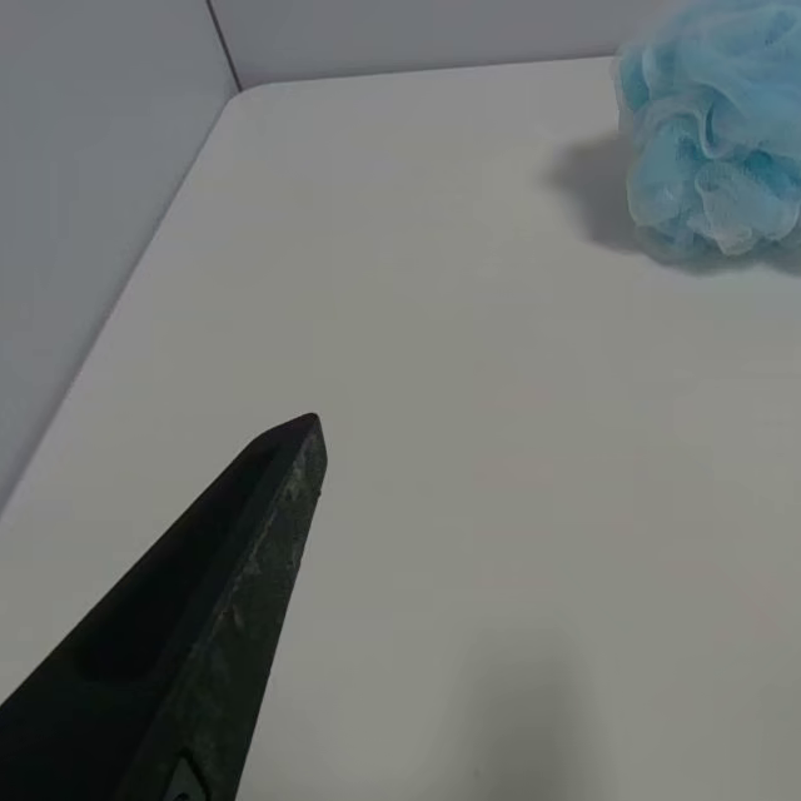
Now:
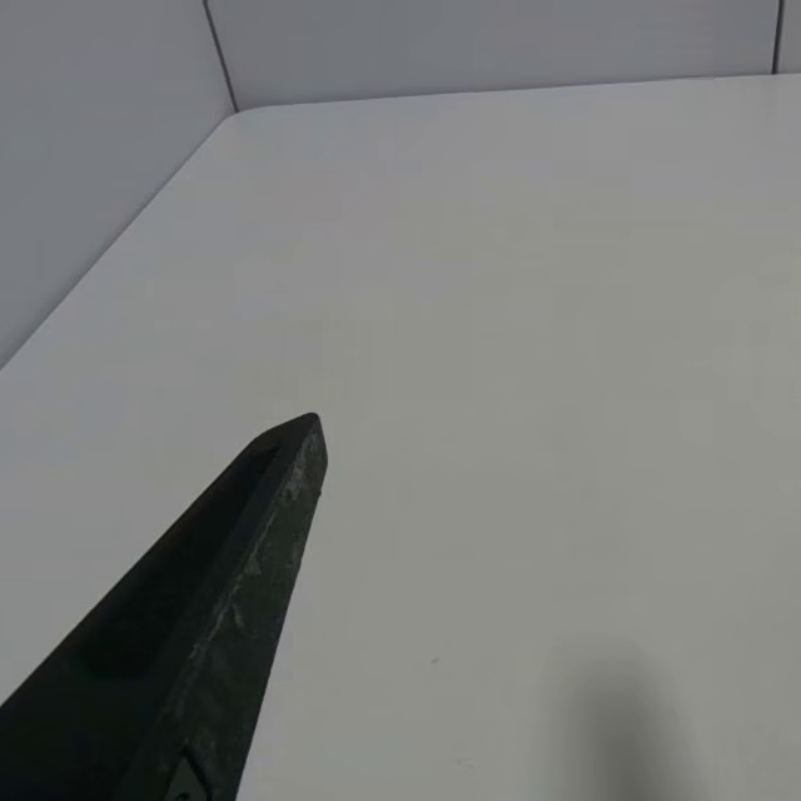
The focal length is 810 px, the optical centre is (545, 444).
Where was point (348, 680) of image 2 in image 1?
[393, 778]
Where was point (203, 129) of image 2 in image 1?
[207, 115]
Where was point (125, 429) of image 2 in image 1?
[169, 496]
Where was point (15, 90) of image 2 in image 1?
[25, 133]
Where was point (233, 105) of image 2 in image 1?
[236, 82]
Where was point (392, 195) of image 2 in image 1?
[405, 207]
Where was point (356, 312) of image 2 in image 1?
[377, 359]
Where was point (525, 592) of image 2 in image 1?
[546, 690]
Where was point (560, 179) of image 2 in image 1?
[573, 188]
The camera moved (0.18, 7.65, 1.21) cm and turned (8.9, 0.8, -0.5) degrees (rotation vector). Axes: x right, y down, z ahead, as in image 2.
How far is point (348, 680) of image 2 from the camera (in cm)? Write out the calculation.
Match in image 1: (393, 778)
Lens distortion: small
Without the rotation = (393, 778) rotated by (-8.9, -0.8, 0.5) degrees = (365, 936)
Shift in y = 936 - 680 = 256 px
Pixels from centre = 936 - 444 = 492 px
Depth = (focal length * move down - pixels from centre * move ahead) / shift = (810 * 7.65 - 492 * 1.21) / 256 = (6196.5 - 595.32) / 256 = 5601.18 / 256 = 21.9 cm
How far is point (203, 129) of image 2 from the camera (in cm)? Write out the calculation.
Match in image 1: (207, 115)
Lens distortion: small
Without the rotation = (207, 115) rotated by (-8.9, -0.8, 0.5) degrees = (213, 250)
Shift in y = 250 - 129 = 121 px
Pixels from centre = 250 - 444 = -194 px
Depth = (focal length * move down - pixels from centre * move ahead) / shift = (810 * 7.65 - (-194) * 1.21) / 121 = (6196.5 - (-234.74)) / 121 = 6431.24 / 121 = 53.2 cm
